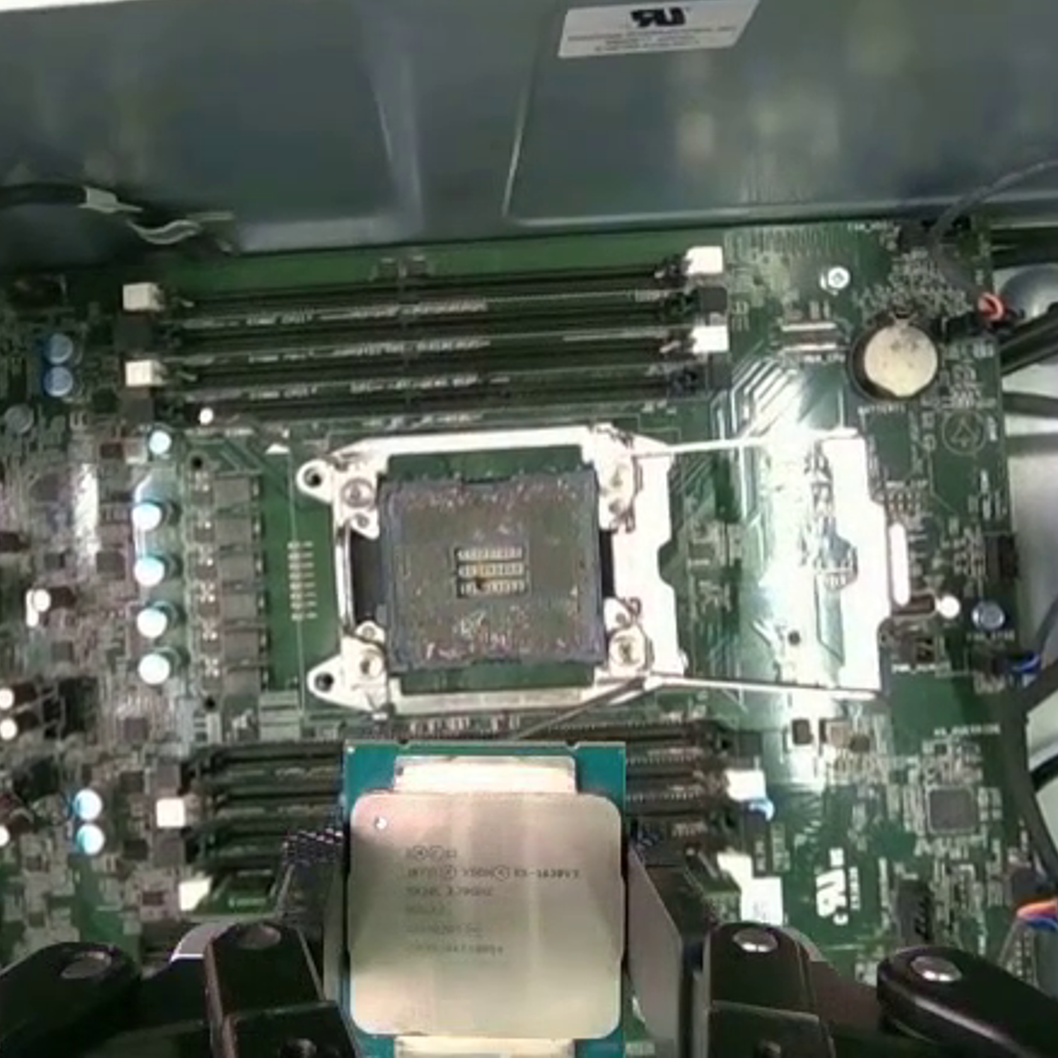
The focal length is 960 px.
Q: In this image, is the coin battery at (x=897, y=356) narrower than 2 inches? Answer yes or no.
A: Yes
Q: depth from camera for the cpu at (x=481, y=890)
I need it in inches.
A: Around 5.9 inches
Q: What is the true 3D distance from the socket at (x=481, y=564) to the cpu at (x=481, y=890)? I need it in inches.
A: Around 4.7 inches
Q: What distance is the socket at (x=481, y=564) from the camera at? I need it in inches.
A: Around 10.3 inches
